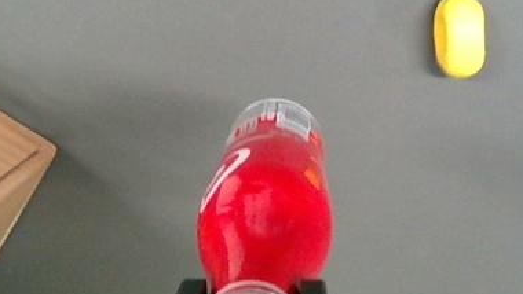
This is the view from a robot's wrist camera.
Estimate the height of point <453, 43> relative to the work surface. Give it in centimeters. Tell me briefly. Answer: Its height is 4.5 cm.
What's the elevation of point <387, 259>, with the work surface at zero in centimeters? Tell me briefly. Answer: It's 0.0 cm up.
